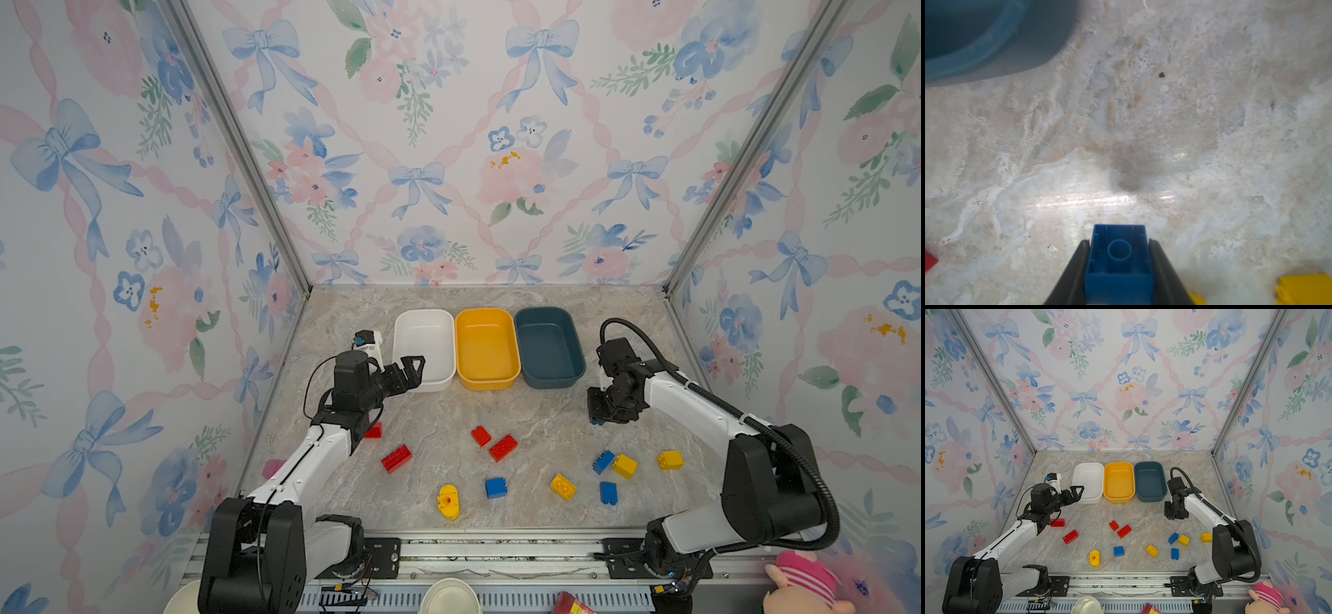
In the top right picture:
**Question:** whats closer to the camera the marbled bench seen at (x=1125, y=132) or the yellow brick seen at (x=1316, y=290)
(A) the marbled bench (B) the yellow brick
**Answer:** (A) the marbled bench

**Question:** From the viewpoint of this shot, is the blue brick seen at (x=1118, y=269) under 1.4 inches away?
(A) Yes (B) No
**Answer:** (B) No

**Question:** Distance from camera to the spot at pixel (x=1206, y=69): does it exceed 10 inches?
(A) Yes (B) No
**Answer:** (B) No

